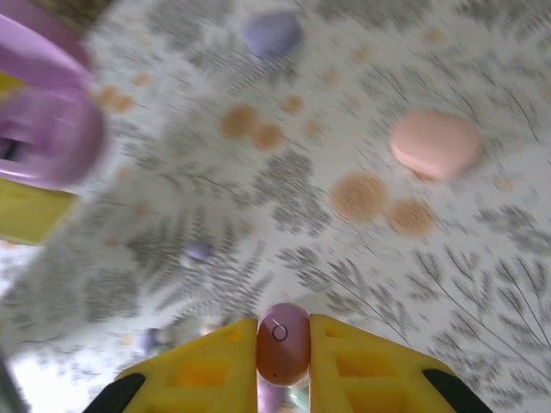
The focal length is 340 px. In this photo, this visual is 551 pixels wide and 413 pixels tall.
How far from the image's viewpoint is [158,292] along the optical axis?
0.292m

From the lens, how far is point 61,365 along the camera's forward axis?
0.300 meters

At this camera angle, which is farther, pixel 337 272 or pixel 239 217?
pixel 239 217

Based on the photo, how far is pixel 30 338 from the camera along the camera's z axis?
325 millimetres

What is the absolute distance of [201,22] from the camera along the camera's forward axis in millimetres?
421

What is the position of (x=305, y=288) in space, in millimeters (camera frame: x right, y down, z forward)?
(20, 61, 249)

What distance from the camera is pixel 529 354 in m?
0.190

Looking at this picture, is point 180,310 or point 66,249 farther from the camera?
point 66,249

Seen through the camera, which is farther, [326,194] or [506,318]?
[326,194]

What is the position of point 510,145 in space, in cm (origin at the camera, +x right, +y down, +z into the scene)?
(16.4, -4.3, 23.6)

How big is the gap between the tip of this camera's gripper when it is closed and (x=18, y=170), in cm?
10.8

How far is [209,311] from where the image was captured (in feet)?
0.882

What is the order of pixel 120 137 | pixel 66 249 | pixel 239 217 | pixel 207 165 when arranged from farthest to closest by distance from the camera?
pixel 120 137
pixel 66 249
pixel 207 165
pixel 239 217

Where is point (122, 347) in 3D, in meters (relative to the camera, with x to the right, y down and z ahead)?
(-0.133, 0.120, 0.285)

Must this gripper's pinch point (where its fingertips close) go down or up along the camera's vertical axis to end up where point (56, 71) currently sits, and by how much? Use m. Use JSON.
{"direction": "up", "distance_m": 0.085}

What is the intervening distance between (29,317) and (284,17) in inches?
15.54

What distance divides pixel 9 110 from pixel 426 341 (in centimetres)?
24.9

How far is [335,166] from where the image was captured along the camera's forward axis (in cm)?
27.8

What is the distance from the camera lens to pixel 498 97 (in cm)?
25.2

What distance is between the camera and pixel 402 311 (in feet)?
0.723

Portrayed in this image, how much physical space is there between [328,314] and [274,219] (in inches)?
3.43

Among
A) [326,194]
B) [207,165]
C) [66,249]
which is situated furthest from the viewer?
[66,249]

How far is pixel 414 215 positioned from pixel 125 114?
34.9 cm

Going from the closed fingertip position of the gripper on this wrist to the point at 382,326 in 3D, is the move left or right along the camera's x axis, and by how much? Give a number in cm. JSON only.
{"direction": "right", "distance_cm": 6.8}

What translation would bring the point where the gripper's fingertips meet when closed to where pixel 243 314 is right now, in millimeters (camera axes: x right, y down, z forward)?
(-28, 48, 165)

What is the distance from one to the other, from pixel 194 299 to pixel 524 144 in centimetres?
27.4

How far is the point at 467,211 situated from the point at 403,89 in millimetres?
118
